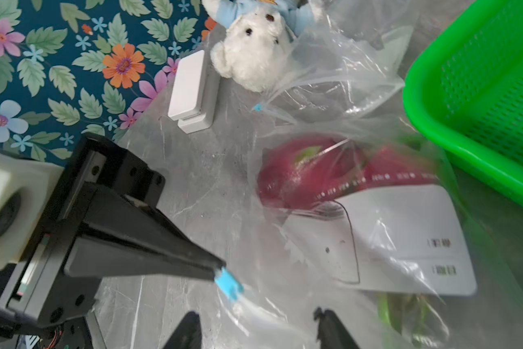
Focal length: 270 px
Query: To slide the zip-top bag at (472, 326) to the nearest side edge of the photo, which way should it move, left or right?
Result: Right.
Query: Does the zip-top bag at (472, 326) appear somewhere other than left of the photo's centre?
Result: Yes.
